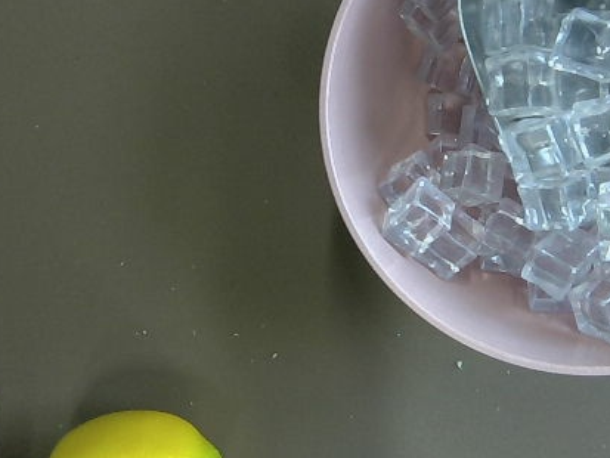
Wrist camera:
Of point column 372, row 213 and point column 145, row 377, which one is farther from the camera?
Point column 145, row 377
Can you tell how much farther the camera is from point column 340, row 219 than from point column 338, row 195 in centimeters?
10.2 cm
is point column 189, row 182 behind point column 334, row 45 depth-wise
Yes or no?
Yes
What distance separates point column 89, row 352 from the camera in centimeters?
40.0 cm
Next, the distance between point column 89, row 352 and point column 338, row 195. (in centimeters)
20.8 cm
